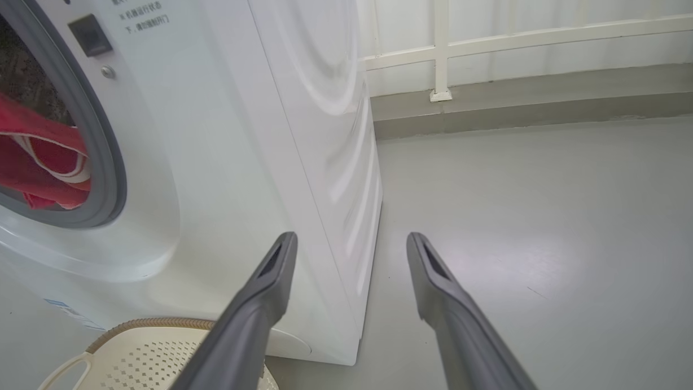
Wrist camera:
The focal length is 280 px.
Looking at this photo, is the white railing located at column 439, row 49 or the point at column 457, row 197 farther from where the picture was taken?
The white railing located at column 439, row 49
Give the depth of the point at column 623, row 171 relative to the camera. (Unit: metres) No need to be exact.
Approximately 0.61 metres
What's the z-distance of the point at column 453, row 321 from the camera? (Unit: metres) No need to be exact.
Approximately 0.07 metres
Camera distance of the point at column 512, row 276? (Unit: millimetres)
Approximately 477 millimetres
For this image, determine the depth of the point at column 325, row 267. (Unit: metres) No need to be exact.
Approximately 0.29 metres
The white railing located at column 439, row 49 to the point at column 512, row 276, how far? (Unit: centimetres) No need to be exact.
Approximately 68 centimetres
